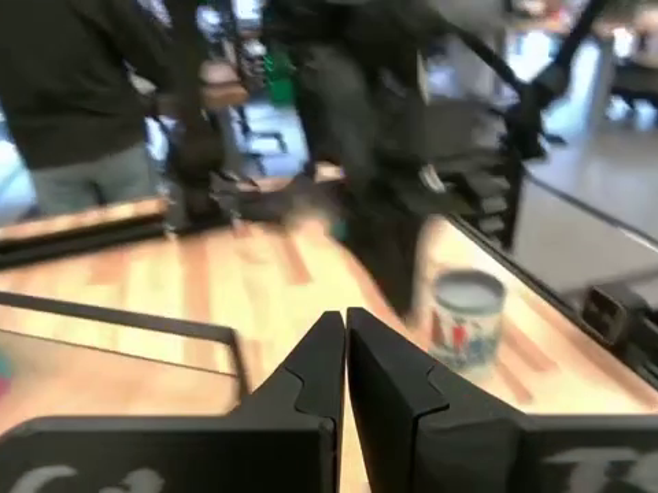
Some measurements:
How far is pixel (17, 301) away from pixel (613, 360)?
[A] 19.1 inches
[B] 40.0 inches
A
Please tell me the depth of pixel (255, 145) as seen from the camera.
[A] 142.8 inches
[B] 286.3 inches
A
How far from the camera would you say pixel (287, 181) is?
[A] 20.1 inches
[B] 48.0 inches
[C] 31.1 inches
[D] 13.0 inches
C
distance camera pixel (613, 360)
[A] 36.1 inches
[B] 16.5 inches
B
Compute the depth of pixel (331, 25) in camera coordinates.
[A] 11.8 inches
[B] 19.0 inches
A
